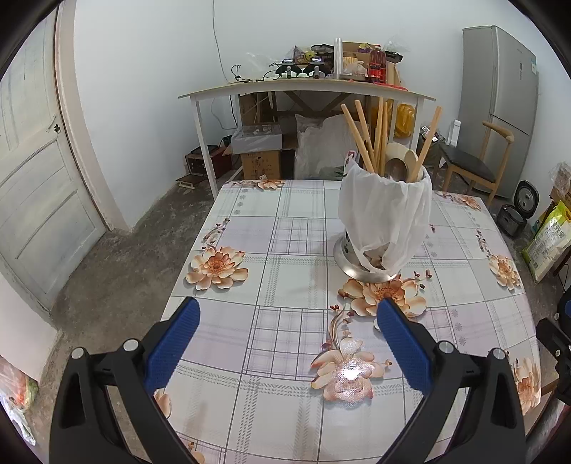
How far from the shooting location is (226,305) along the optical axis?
0.292 meters

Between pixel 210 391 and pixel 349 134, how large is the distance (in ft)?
5.032

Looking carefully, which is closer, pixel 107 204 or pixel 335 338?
pixel 335 338

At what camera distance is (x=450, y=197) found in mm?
469

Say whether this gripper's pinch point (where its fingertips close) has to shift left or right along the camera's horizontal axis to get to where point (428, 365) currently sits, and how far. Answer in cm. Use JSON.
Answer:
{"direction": "right", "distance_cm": 5.1}

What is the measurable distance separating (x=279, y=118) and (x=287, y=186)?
1.571 meters

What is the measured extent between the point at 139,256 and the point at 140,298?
0.302 m

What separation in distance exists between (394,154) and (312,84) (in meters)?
0.713

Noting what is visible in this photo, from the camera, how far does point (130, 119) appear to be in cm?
98.9

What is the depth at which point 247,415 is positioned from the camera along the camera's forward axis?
18.1 cm

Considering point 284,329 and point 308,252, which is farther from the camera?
point 308,252

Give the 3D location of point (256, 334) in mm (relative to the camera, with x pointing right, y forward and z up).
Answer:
(-37, 259, -119)

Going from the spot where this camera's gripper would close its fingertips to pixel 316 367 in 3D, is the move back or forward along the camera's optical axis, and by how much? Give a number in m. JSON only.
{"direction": "forward", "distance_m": 0.093}

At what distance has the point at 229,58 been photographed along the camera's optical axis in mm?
1631

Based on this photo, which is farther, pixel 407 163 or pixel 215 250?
pixel 215 250

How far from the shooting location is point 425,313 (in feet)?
0.841

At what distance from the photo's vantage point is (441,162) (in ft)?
5.327

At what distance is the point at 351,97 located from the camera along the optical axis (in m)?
1.480

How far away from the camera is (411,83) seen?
1403 millimetres

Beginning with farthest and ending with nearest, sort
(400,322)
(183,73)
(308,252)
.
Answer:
(183,73)
(308,252)
(400,322)

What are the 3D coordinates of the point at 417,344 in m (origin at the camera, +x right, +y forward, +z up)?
(0.051, 0.067, -0.040)

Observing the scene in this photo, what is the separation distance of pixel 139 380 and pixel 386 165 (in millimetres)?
317

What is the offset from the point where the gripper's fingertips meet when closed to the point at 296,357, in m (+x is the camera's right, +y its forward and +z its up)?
(0.013, 0.103, -0.104)

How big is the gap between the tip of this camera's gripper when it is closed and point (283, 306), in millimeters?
168

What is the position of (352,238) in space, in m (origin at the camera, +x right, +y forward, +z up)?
(0.083, 0.266, 0.002)

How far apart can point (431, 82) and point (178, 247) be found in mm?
2492

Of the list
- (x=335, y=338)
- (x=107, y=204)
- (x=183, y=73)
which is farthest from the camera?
(x=183, y=73)
